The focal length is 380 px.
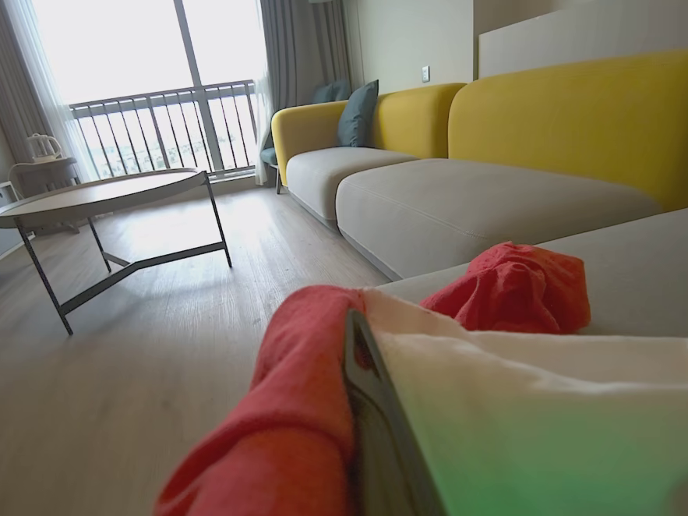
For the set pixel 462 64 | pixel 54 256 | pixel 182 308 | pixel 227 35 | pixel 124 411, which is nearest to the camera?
pixel 124 411

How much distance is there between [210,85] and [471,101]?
270.4 cm

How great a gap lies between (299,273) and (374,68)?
215.1 cm

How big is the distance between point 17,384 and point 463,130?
186.0 cm

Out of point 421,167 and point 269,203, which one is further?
point 269,203

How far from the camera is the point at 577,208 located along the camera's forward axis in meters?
0.864

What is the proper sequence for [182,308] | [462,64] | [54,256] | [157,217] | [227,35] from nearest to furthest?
[182,308] → [462,64] → [54,256] → [157,217] → [227,35]

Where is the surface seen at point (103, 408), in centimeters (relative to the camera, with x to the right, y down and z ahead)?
(-63.2, 39.7, 99.1)

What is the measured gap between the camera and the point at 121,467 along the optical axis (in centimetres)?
80.8

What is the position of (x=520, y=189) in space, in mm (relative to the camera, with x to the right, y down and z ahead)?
(462, -178, 1013)

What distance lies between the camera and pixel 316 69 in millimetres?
3418

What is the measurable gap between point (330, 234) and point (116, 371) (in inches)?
45.70

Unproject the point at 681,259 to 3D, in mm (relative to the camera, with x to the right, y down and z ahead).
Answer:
(468, 2, 532)

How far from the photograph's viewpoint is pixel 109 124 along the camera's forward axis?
10.822 feet

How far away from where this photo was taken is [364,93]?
2.452 metres

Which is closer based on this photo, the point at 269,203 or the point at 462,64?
the point at 462,64

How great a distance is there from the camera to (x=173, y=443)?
849 mm

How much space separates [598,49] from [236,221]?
201.5 cm

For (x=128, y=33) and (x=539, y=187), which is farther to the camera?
(x=128, y=33)

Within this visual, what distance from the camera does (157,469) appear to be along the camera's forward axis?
790 mm

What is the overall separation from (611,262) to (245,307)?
3.746 feet

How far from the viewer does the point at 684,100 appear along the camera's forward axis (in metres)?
0.837

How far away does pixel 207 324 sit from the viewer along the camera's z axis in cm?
133.2
